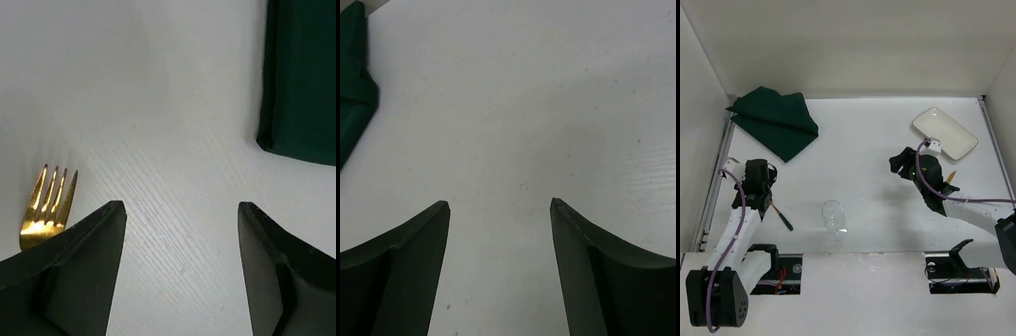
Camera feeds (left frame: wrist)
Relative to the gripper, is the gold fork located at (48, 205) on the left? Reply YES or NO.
YES
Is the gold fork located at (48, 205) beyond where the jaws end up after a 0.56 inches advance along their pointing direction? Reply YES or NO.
YES
